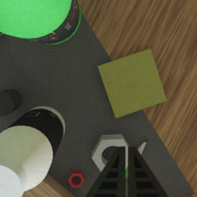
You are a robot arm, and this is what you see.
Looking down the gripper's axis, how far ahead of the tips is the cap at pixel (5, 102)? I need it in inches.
The cap at pixel (5, 102) is 6.3 in ahead.
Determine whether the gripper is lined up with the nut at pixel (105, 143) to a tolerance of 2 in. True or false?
false
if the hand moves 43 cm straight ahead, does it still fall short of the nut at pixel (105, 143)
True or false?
false
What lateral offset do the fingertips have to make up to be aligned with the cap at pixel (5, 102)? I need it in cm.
From here, 11.6 cm to the left.
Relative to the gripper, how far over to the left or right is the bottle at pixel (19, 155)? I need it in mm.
Estimate: 70 mm to the left.
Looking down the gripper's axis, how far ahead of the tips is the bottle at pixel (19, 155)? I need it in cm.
Estimated 6.4 cm.
